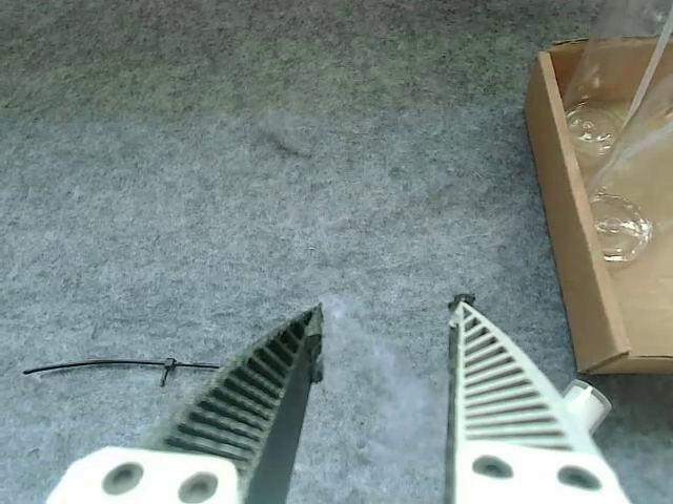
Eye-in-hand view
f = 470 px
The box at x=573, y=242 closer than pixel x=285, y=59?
Yep
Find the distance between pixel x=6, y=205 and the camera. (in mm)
Looks like 283 mm.
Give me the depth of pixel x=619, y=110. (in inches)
About 10.0 in from the camera.
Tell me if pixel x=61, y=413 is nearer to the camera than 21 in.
Yep
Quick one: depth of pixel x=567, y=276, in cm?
Approximately 21.3 cm.
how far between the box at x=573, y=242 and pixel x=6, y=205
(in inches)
My estimate is 12.2 in.
